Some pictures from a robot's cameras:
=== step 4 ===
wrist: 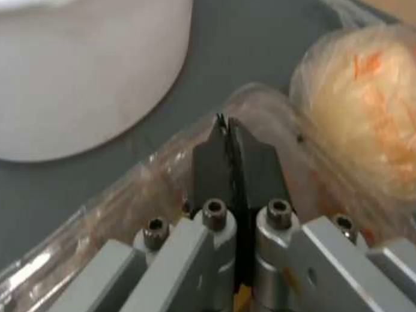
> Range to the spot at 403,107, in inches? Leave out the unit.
5.6
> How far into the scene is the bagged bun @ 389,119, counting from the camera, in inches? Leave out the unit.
5.6
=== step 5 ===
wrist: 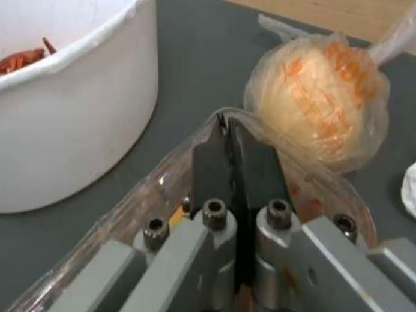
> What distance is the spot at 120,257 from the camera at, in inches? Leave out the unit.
3.0
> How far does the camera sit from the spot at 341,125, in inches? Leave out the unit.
7.4
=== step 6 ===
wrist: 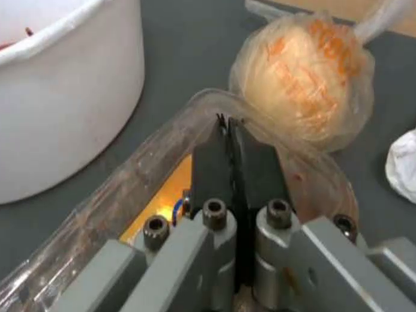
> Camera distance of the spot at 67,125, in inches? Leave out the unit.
7.4
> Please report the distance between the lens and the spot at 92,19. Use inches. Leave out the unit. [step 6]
6.6
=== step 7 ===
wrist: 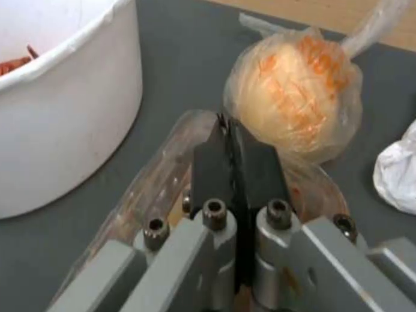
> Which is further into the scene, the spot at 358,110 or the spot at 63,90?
spot at 358,110
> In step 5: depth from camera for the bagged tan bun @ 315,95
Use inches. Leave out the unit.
7.4
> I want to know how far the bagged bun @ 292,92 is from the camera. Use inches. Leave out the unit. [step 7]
7.6
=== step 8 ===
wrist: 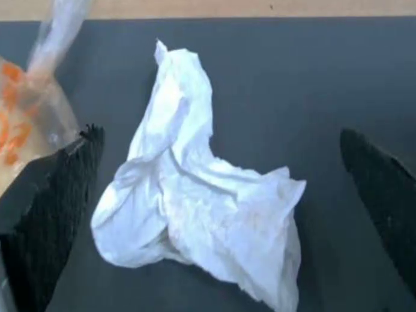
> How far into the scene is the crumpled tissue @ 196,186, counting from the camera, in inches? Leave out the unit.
5.5
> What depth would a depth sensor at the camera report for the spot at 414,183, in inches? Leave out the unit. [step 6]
6.8
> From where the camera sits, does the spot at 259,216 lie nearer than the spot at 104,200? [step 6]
yes
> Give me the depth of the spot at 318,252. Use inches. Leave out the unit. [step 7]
3.0
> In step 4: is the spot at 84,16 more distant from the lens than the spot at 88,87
no
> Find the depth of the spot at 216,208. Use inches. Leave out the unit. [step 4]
3.9
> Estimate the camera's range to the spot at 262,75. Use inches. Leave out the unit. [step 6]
7.6
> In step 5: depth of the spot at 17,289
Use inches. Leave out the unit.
7.7
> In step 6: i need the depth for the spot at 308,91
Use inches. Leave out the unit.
7.2
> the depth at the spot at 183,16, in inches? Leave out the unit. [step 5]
14.5
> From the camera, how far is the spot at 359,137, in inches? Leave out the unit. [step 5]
7.6
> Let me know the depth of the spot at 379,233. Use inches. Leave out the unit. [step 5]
7.1
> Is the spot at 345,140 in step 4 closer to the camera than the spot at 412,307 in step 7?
no
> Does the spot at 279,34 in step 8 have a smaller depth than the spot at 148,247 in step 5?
no
